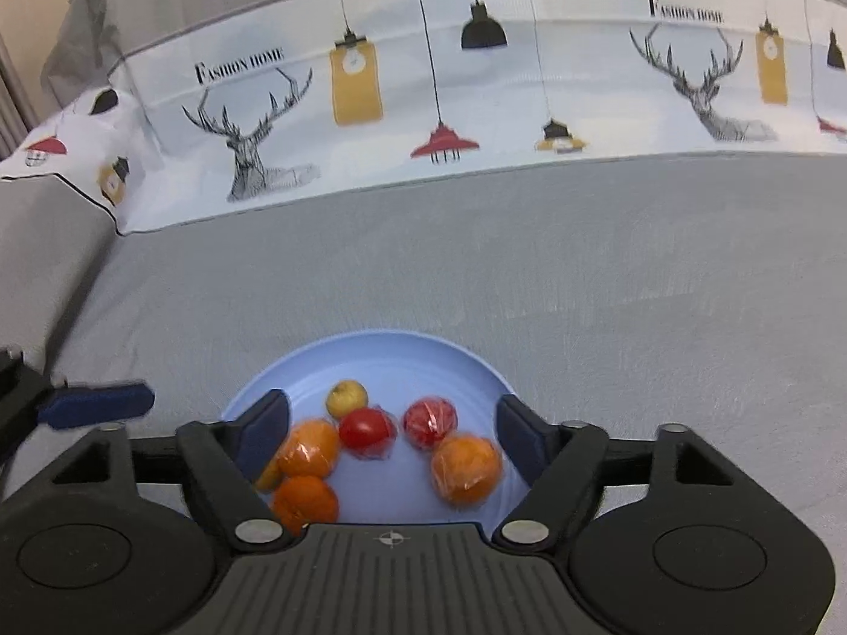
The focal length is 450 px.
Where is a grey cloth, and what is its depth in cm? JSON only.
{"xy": [707, 294], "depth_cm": 29.3}
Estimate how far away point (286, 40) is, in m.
0.522
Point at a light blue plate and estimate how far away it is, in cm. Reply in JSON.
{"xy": [402, 368], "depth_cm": 30.4}
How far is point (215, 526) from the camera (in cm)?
6.0
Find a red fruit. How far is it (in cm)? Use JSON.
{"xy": [428, 419], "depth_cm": 25.2}
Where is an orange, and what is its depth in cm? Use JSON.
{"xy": [465, 463], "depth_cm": 22.1}
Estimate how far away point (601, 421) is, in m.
0.247
